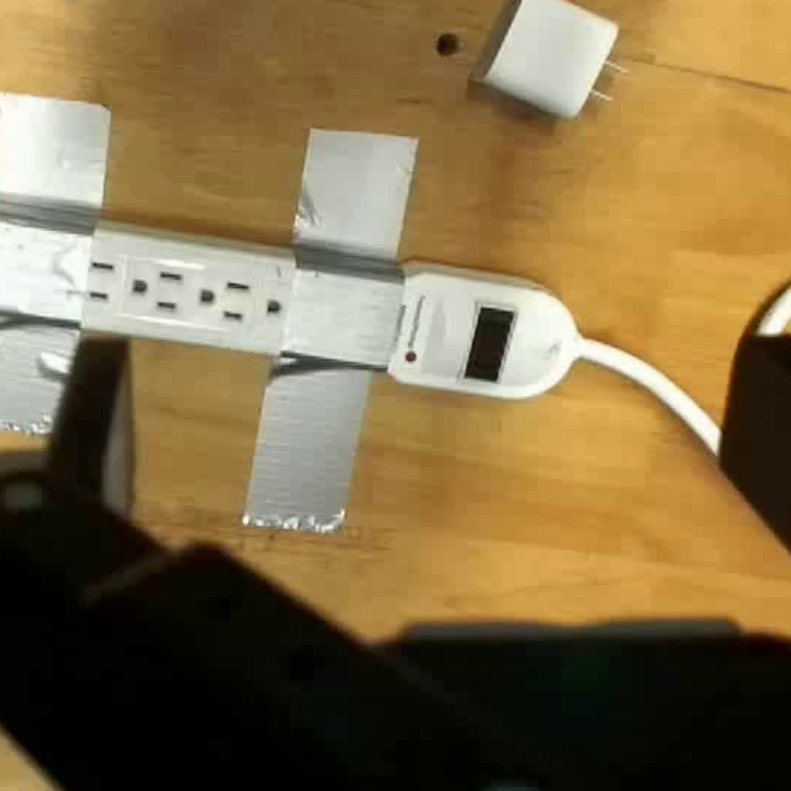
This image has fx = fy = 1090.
Picture this frame reflected across its vertical center line. On which side of the power strip, right or left, does the white wall charger land?
Answer:
left
Which way does the white wall charger slide in the picture if it's pulled toward the power strip, right or left?
Answer:
left
If you convert top-origin pixel y to y-up coordinates using y' = height - y, which has the larger y', the prongs or the power strip?
Answer:
the prongs
If the camera pans steadily, which direction, left or right, makes the prongs drop out of view soonest?
Answer:
left
